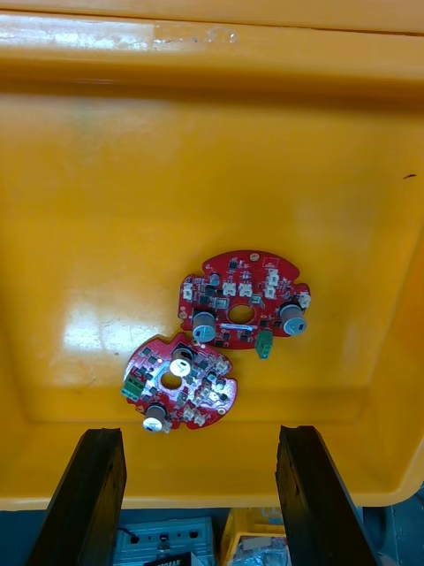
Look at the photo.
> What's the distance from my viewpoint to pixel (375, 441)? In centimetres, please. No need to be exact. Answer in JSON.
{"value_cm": 29}
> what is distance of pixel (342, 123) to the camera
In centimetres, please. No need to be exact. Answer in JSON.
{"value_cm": 20}
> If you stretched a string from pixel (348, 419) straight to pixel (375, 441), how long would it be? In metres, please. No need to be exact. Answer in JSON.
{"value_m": 0.03}
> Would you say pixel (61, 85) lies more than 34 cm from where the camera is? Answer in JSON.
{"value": false}
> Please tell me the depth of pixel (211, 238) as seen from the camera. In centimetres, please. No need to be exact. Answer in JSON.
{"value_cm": 23}
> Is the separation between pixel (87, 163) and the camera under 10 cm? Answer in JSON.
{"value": false}
